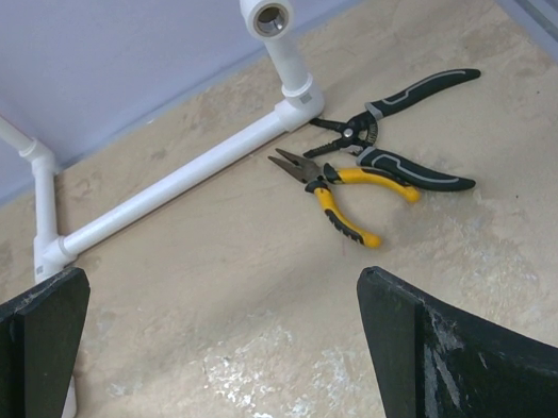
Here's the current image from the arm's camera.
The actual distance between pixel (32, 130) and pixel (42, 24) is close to 0.162 m.
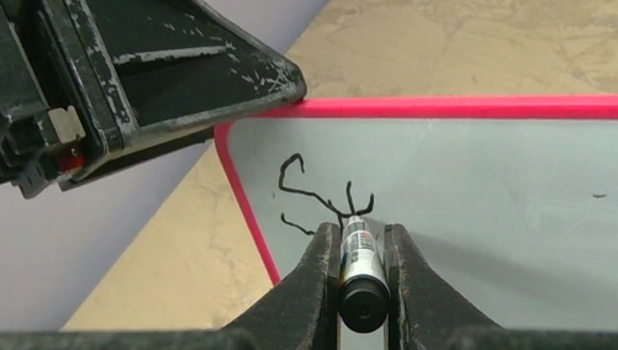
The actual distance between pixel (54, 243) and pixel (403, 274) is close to 0.577 m.
